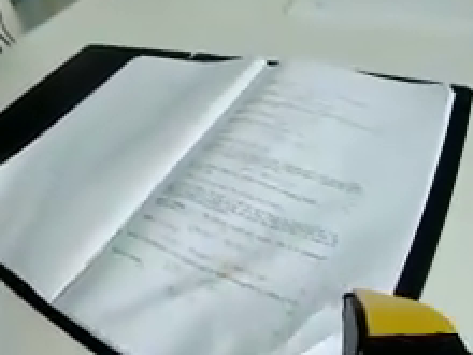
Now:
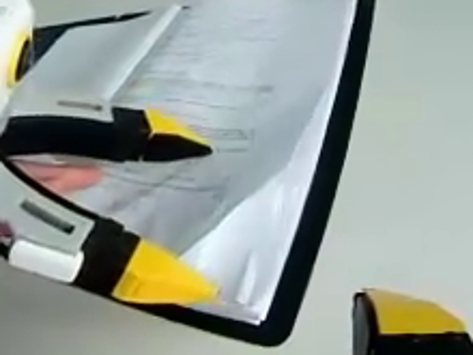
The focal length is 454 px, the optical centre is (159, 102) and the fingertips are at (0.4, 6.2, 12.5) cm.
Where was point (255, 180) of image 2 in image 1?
[332, 297]
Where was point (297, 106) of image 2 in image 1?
[385, 215]
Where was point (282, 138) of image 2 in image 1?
[365, 252]
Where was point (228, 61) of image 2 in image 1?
[316, 145]
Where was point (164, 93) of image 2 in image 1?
[240, 168]
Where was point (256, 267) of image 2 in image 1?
out of view
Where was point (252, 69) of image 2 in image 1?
[341, 161]
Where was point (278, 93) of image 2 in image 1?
[366, 195]
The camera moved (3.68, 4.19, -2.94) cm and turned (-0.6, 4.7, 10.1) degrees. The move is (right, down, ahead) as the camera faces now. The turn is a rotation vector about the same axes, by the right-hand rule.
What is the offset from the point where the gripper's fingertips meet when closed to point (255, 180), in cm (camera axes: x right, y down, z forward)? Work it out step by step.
In image 1: (332, 297)
Lens distortion: too large to triangulate
Depth ≈ 25.6 cm
Right of the camera = (x − centre x) × depth ÷ focal length = (255 − 159) × 25.6 ÷ 454 = 5.4 cm
Down from the camera = (y − centre y) × depth ÷ focal length = (180 − 102) × 25.6 ÷ 454 = 4.4 cm
Offset = (right, down, depth) − fingertips = (5.4, 4.4, 25.6) − (0.4, 6.2, 12.5) = (5.0, -1.8, 13.1) cm
Would the fingertips close on that exact spot? no
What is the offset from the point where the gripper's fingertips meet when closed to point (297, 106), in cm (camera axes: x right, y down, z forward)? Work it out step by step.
In image 1: (385, 215)
Lens distortion: too large to triangulate
Depth ≈ 29.5 cm
Right of the camera ≈ 9.2 cm
Down from the camera ≈ 0.3 cm
Offset = (right, down, depth) − fingertips = (9.2, 0.3, 29.5) − (0.4, 6.2, 12.5) = (8.8, -5.9, 17.0) cm
Would the fingertips close on that exact spot? no
